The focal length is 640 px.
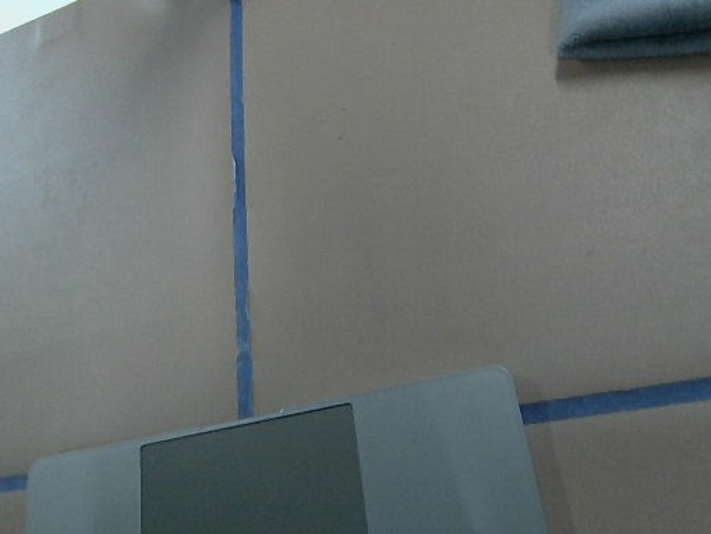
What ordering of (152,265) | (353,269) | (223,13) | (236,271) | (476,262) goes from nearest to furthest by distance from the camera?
1. (476,262)
2. (353,269)
3. (236,271)
4. (152,265)
5. (223,13)

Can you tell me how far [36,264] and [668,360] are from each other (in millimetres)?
421

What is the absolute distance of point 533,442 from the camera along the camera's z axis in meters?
0.308

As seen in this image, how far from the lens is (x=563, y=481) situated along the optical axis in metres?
0.298

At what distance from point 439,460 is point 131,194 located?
29.0 centimetres

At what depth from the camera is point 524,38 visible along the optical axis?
1.268 feet

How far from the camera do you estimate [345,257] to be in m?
0.381

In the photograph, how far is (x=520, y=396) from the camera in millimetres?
318

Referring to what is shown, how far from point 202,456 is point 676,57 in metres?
0.339

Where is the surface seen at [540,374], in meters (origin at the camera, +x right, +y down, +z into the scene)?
(0.091, 0.053, 0.318)

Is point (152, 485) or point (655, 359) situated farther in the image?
point (152, 485)

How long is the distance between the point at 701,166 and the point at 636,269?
0.063m

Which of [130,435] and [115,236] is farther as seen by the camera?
[115,236]

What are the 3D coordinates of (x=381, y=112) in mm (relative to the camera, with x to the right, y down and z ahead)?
(16, -97, 407)

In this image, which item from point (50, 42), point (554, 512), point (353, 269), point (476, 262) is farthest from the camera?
point (50, 42)

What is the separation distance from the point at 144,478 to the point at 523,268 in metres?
0.245

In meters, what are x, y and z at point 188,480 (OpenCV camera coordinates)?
(-0.094, 0.120, 0.360)

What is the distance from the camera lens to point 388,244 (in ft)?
1.226

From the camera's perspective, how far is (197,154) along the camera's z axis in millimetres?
453

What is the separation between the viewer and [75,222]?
0.474 meters

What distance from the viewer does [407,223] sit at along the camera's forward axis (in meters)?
0.374

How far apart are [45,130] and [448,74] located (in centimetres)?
33.3
